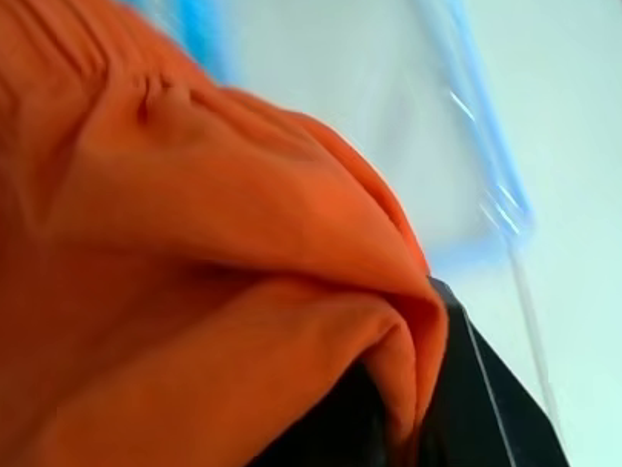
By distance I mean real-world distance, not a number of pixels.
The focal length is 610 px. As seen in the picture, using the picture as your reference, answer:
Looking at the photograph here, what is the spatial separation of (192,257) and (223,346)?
0.01m

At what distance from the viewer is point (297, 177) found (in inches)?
2.67

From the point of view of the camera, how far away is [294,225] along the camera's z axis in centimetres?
6.5

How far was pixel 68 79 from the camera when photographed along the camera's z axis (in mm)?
76

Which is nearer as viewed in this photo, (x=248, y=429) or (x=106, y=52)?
(x=248, y=429)

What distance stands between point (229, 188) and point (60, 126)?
0.02 meters

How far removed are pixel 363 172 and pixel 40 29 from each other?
0.05 metres

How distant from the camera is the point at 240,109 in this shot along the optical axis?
78 millimetres

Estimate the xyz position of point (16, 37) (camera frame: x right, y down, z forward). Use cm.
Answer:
(-3.6, -2.4, 7.6)

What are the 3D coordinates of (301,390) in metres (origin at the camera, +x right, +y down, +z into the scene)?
(-0.001, 0.015, 0.058)

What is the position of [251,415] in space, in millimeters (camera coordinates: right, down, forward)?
(-6, 17, 57)

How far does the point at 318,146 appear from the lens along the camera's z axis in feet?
0.26

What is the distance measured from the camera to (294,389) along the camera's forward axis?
5.8 centimetres

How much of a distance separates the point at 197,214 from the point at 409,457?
0.03m

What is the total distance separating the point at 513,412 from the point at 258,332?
0.091ft

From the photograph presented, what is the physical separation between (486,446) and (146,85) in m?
0.06

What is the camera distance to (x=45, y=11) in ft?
0.26

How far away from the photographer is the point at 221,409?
0.06m

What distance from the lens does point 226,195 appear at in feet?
0.22
